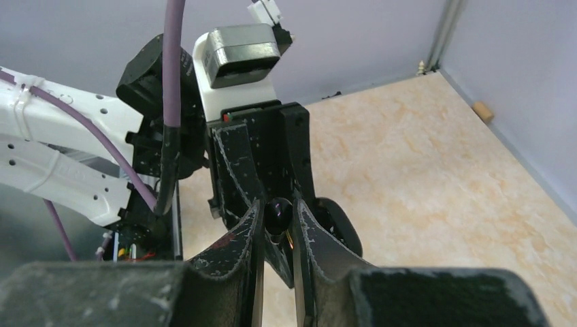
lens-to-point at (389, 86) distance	760 mm
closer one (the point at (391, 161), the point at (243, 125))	The point at (243, 125)
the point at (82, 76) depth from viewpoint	611 mm
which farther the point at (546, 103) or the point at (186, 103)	The point at (546, 103)
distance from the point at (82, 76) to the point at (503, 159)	901 mm
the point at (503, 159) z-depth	611 mm
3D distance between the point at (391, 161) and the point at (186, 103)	486 mm
